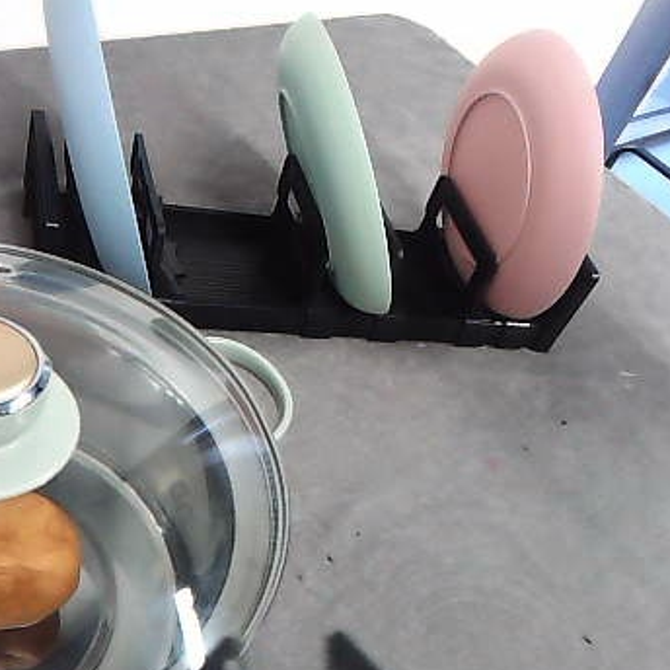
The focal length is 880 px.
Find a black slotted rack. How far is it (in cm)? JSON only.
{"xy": [234, 254], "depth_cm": 67.7}
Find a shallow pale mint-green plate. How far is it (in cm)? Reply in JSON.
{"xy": [334, 156], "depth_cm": 53.9}
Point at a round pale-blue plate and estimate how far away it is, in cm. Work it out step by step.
Location: (92, 117)
Endpoints: (65, 143), (120, 132)
Span in the image = √((120 - 65)² + (143 - 132)²) = 56 px
Real span ≈ 3.0 cm
Depth = focal length × real span / span in the image = 880 × 3.0 / 56 = 47.1 cm
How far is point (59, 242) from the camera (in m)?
0.558
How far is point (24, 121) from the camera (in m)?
0.711
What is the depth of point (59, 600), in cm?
36.6
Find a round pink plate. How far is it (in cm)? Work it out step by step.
Location: (528, 166)
Endpoints: (523, 34), (523, 318)
Span in the image = 318 - 34 = 284 px
Real span ≈ 19.4 cm
Depth = focal length × real span / span in the image = 880 × 19.4 / 284 = 60.1 cm
